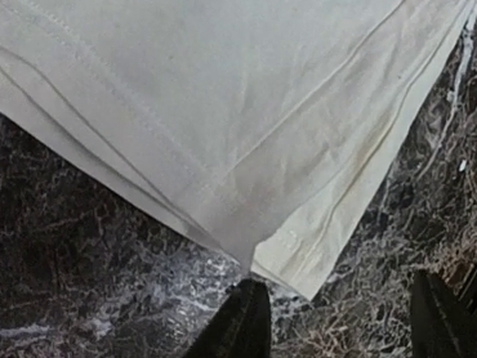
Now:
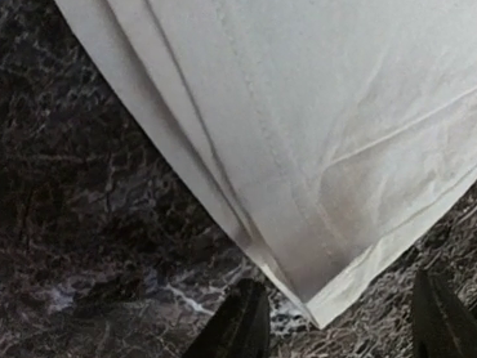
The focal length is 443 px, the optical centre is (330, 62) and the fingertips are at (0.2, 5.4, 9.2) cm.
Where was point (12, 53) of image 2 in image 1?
[10, 166]
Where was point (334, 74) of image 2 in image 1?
[211, 97]
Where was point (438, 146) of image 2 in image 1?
[323, 120]
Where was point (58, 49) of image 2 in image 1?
[36, 153]
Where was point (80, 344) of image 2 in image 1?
out of view
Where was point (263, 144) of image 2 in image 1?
[175, 164]
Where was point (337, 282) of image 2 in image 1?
[306, 257]
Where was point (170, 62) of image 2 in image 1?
[94, 134]
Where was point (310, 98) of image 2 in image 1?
[199, 121]
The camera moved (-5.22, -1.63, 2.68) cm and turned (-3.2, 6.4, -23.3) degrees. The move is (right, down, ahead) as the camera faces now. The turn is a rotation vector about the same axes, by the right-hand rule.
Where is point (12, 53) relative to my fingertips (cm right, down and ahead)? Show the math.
In image 1: (10, 166)
Lens distortion: too large to triangulate
Depth ≈ 7.3 cm
Right of the camera ≈ -6.4 cm
Down from the camera ≈ -0.2 cm
From the fingertips = (right, down, depth) - fingertips = (-6.4, -0.2, 7.3) - (0.2, 5.4, 9.2) = (-6.6, -5.6, -1.9) cm
Would the fingertips close on that exact spot? no
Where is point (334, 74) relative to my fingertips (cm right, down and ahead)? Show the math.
In image 1: (211, 97)
Lens distortion: small
Corrected for the turn = (211, 97) rotated by (3.2, -6.4, 23.3) degrees = (158, 12)
Parallax in x = 158 - 334 = -176 px
Pixels from centre = 158 - 330 = -172 px
Depth = (focal length · move right - pixels from centre · move ahead) / parallax = (443 · (-5.22) - (-172) · 2.68) / (-176) = (-2312.46 - (-460.96)) / (-176) = -1851.5 / (-176) = 10.5 cm
Right of the camera = (x - centre x) · depth / focal length = (334 - 330) · 10.5 / 443 = 0.1 cm
Down from the camera = (y - centre y) · depth / focal length = (74 - 62) · 10.5 / 443 = 0.3 cm
From the fingertips = (right, down, depth) - fingertips = (0.1, 0.3, 10.5) - (0.2, 5.4, 9.2) = (-0.1, -5.1, 1.3) cm
Would the fingertips close on that exact spot? no
